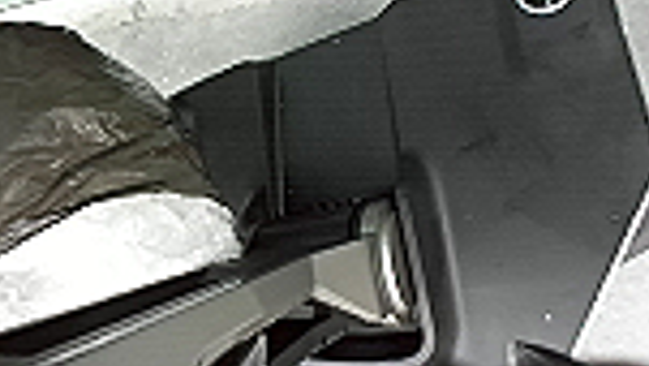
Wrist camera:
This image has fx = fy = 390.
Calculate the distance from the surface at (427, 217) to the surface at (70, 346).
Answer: Just about 0.302 m.
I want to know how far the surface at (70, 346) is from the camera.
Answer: Close to 0.157 m.
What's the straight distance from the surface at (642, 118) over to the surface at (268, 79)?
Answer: Just about 0.426 m.
